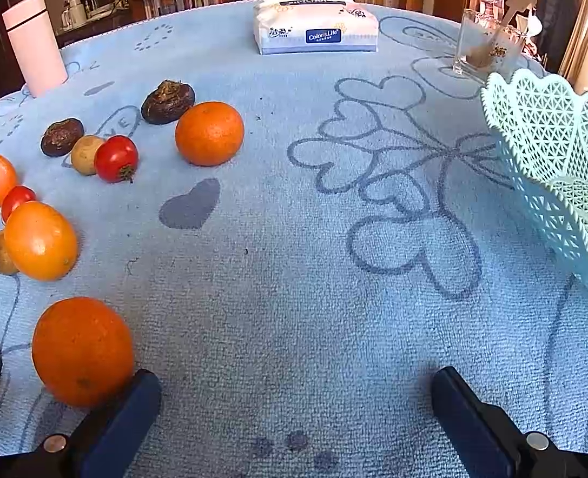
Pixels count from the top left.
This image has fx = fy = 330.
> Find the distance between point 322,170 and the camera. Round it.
0.18 m
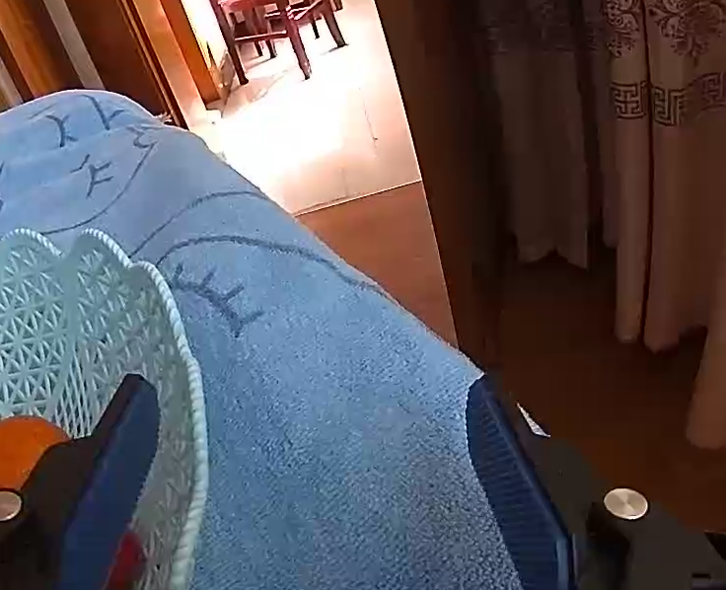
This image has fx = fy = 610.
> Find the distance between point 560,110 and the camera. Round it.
0.93 m
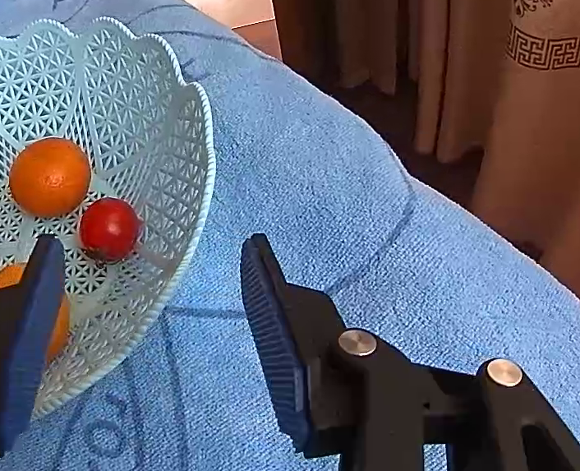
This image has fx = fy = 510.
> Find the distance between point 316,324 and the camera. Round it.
0.09 m
